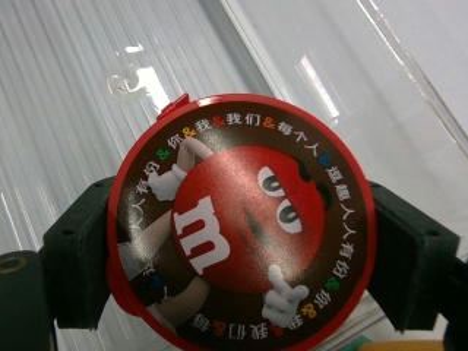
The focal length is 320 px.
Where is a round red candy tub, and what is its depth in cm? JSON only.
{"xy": [239, 220], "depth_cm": 7.7}
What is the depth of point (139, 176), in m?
0.081
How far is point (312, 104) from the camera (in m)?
0.177
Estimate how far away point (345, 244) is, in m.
0.077
